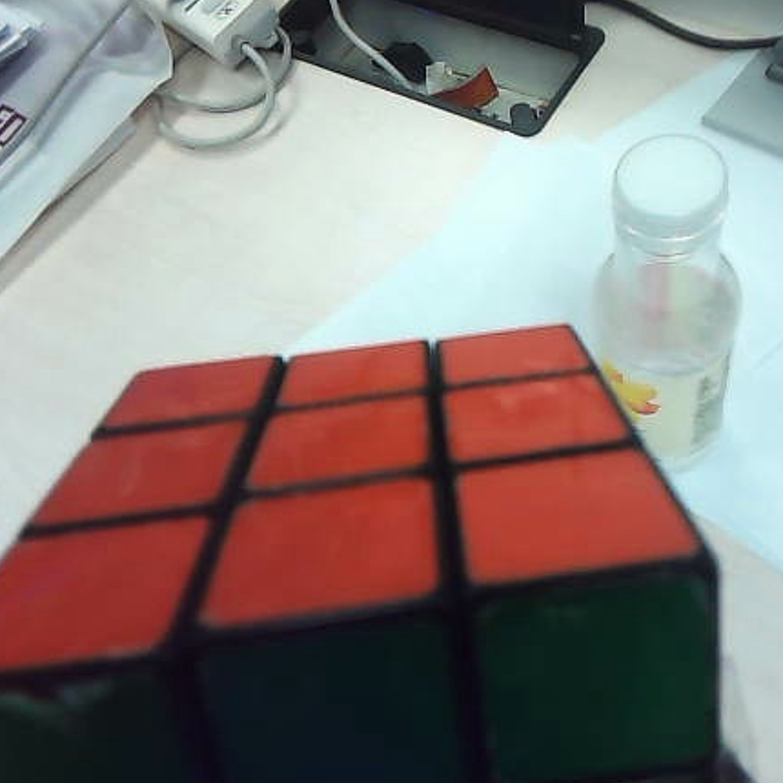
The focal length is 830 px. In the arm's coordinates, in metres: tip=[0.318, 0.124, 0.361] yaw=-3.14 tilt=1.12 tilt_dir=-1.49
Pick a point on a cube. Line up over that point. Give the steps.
Cube: pixel (359, 498)
Spot straight below the gripper: (404, 689)
Error right in the image ≈ 0.002 m
Error up in the image ≈ 0.012 m
Image right, in the arm's axes = (cos(yaw), sin(yaw)) = (cos(-3.14), sin(-3.14)) = (-1.000, -0.002)
Image up, in the arm's axes = (-sin(yaw), cos(yaw)) = (0.002, -1.000)
Move = error right * image right + error up * image up = 0.002 * (-1.000, -0.002) + 0.012 * (0.002, -1.000) = (-0.002, -0.012) m
Target = tip + move = (0.318, 0.124) + (-0.002, -0.012) = (0.316, 0.112) m
Length of the move = sqrt((-0.002)^2 + (-0.012)^2) = 0.012 m
Lined up already (within 0.02 m)? 0.012 < 0.02, so yes
